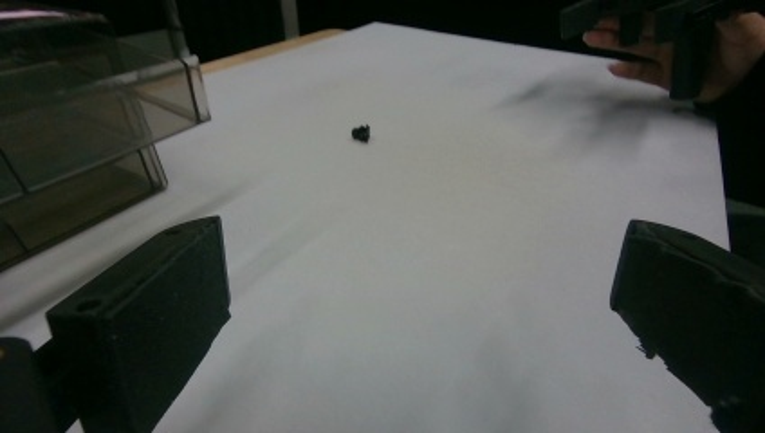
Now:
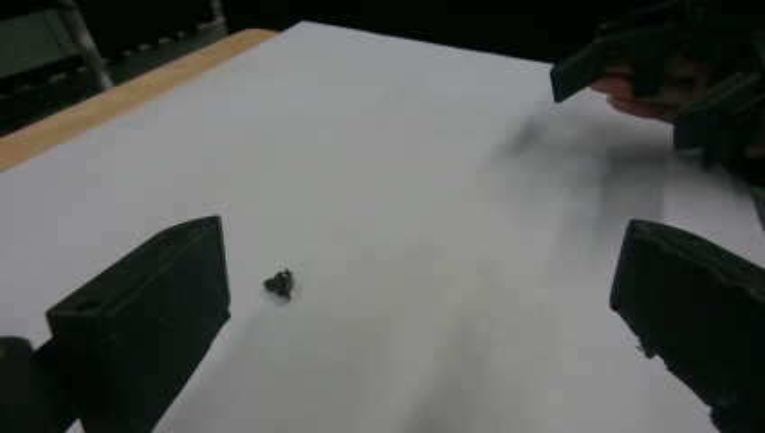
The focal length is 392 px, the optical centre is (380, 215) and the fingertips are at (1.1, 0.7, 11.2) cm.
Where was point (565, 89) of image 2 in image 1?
[571, 28]
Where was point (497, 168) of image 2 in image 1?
[511, 105]
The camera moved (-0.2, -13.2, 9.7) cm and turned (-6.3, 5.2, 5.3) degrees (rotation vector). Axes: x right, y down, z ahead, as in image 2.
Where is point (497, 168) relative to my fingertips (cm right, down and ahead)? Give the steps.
In image 1: (511, 105)
Lens distortion: small
Corrected for the turn = (511, 105) rotated by (6.3, -5.2, -5.3) degrees = (464, 50)
Disparity in y = 50 - 168 = -118 px
Pixels from centre = 50 - 215 = -165 px
Depth = (focal length * move down - pixels from centre * move ahead) / disparity = (392 * (-13.2) - (-165) * 9.7) / (-118) = (-5174.4 - (-1600.5)) / (-118) = -3573.9 / (-118) = 30.3 cm
Right of the camera = (x - centre x) * depth / focal length = (497 - 380) * 30.3 / 392 = 9.0 cm
Down from the camera = (y - centre y) * depth / focal length = (168 - 215) * 30.3 / 392 = -3.6 cm
Offset = (right, down, depth) - fingertips = (9.0, -3.6, 30.3) - (1.1, 0.7, 11.2) = (7.9, -4.3, 19.1) cm
Would the fingertips close on that exact spot? no
